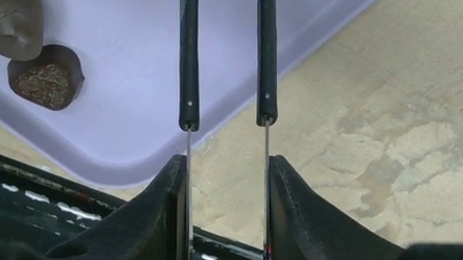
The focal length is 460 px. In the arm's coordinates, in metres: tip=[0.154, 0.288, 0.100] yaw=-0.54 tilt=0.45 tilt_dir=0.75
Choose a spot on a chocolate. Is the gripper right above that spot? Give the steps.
Chocolate: at (45, 78)
Going straight down, the gripper lands at: (207, 70)
Offset right in the picture: about -0.073 m
Offset up in the picture: about 0.005 m
Picture right, in the arm's axes = (cos(yaw), sin(yaw)) = (cos(-0.54), sin(-0.54)) = (0.858, -0.514)
Picture up, in the arm's axes = (-sin(yaw), cos(yaw)) = (0.514, 0.858)
Move = offset right * picture right + offset up * picture up = -0.073 * (0.858, -0.514) + 0.005 * (0.514, 0.858) = (-0.060, 0.042) m
Target = tip + move = (0.154, 0.288) + (-0.060, 0.042) = (0.094, 0.330) m
Distance to move = sqrt((-0.060)^2 + 0.042^2) = 0.073 m
Lined up (within 0.02 m)? 0.073 >= 0.02, so no
